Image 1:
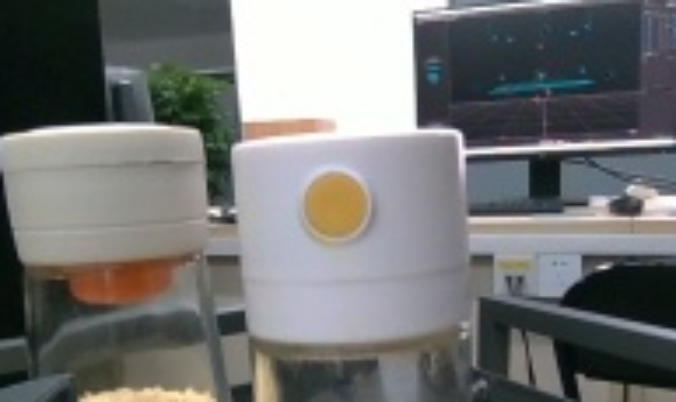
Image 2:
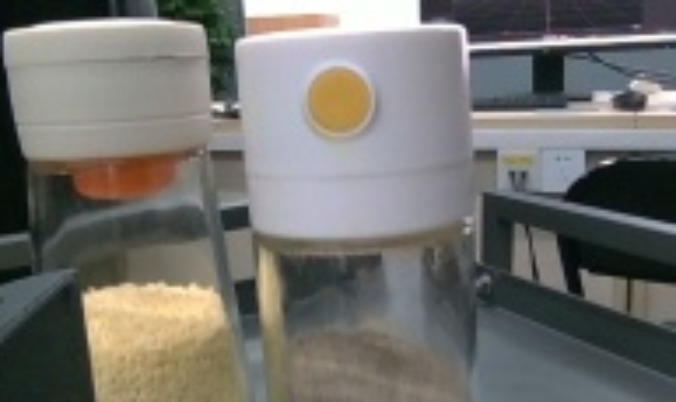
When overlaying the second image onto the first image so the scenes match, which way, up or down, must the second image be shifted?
down
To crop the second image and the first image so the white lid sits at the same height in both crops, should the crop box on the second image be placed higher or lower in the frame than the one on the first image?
higher
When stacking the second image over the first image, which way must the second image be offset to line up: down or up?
down
